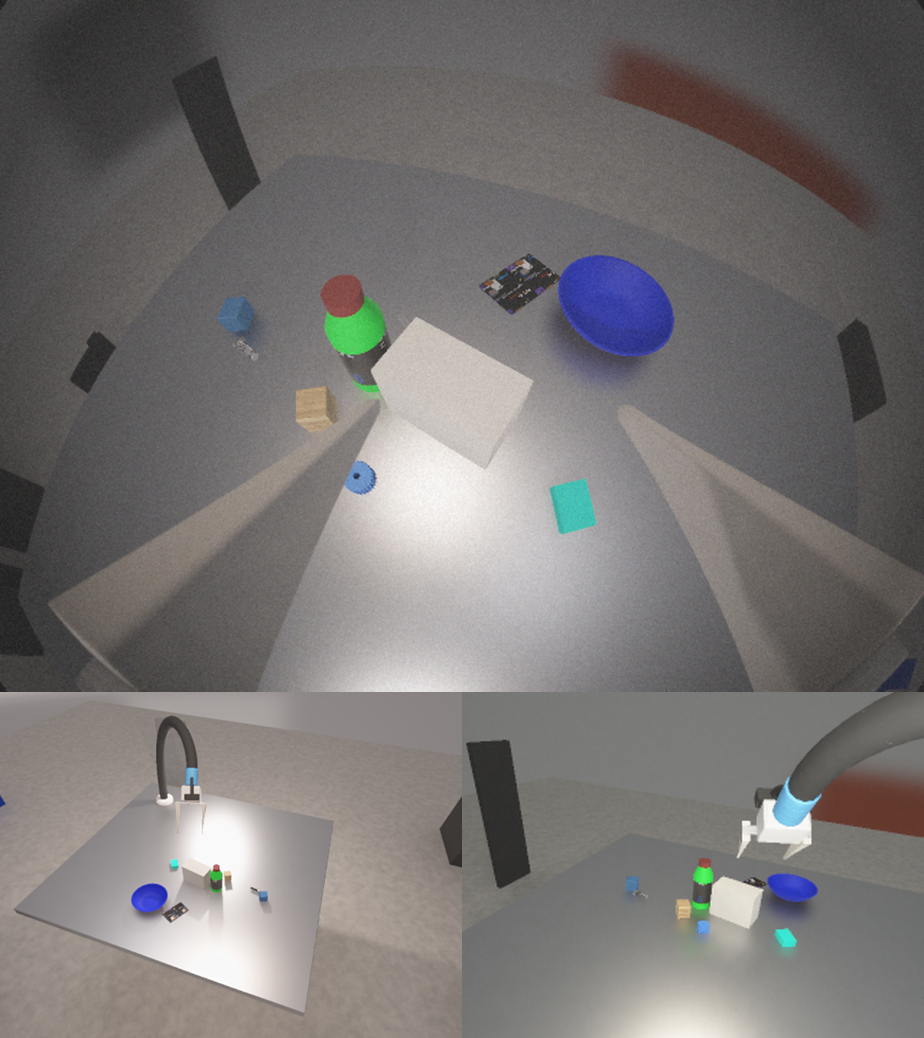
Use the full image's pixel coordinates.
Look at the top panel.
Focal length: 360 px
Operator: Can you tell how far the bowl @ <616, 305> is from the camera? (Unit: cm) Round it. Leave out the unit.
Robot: 38
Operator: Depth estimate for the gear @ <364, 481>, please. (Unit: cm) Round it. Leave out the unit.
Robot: 27
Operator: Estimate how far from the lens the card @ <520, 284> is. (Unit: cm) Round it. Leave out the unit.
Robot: 40
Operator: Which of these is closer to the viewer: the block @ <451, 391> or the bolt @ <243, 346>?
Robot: block
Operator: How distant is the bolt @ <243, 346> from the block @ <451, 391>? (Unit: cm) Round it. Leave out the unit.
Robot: 25
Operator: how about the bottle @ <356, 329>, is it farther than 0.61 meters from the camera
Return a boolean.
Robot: false
